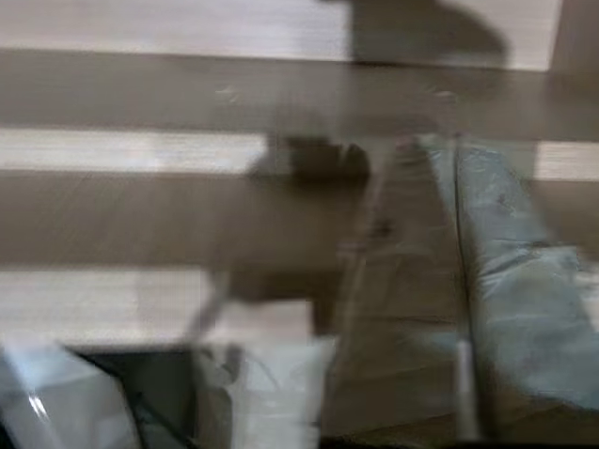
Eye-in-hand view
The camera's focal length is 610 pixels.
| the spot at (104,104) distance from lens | 27 cm |
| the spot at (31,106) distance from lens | 27 cm |
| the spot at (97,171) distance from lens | 26 cm |
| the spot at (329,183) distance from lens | 24 cm |
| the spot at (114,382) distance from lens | 53 cm |
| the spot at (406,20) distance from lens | 34 cm |
